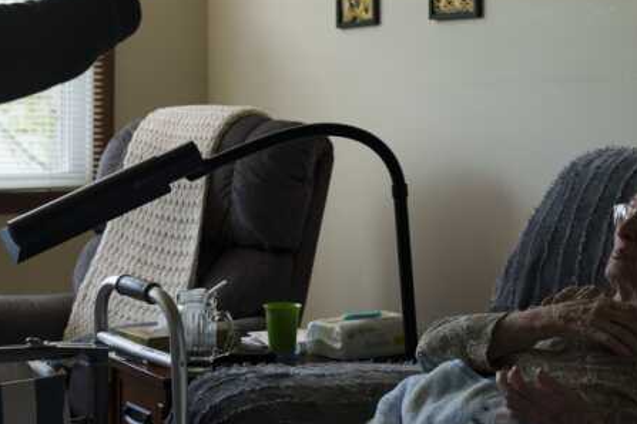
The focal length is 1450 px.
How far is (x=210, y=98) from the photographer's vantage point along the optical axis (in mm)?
4860

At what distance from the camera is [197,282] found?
3.48m

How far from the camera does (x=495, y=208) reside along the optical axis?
343cm

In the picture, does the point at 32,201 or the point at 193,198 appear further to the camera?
the point at 32,201

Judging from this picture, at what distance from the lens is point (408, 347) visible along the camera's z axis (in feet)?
9.81

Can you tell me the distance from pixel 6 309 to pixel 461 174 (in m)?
1.19

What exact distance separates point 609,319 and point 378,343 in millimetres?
789

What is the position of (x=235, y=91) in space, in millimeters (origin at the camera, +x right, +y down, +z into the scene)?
(-268, -389, 4681)

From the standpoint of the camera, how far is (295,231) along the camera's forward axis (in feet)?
11.3

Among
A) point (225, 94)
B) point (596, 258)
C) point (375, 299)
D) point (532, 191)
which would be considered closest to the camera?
point (596, 258)

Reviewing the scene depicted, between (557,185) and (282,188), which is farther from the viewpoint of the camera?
(282,188)

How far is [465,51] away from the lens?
352cm

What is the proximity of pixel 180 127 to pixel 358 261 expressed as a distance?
0.64 m

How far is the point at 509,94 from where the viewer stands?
11.0 feet

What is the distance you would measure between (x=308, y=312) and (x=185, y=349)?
1690 millimetres

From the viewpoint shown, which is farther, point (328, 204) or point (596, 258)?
point (328, 204)

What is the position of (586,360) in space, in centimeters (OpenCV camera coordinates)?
(40, 22, 223)

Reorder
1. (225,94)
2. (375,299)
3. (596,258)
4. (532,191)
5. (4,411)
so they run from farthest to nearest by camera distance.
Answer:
(225,94) → (375,299) → (532,191) → (596,258) → (4,411)

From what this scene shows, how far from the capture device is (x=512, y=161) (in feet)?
11.0

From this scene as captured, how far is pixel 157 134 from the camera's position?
3.88 metres

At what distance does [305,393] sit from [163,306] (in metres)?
0.29

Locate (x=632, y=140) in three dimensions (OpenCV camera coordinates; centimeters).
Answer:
(64, -15, 300)

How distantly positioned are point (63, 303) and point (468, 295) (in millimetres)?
1068
